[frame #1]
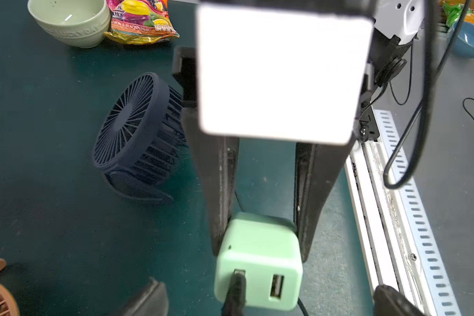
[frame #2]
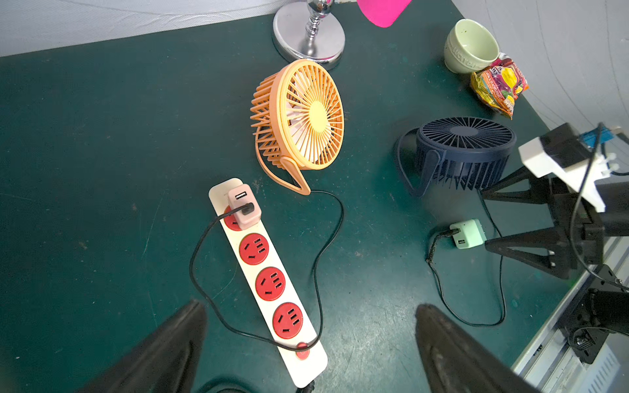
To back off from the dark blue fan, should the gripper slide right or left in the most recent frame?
left
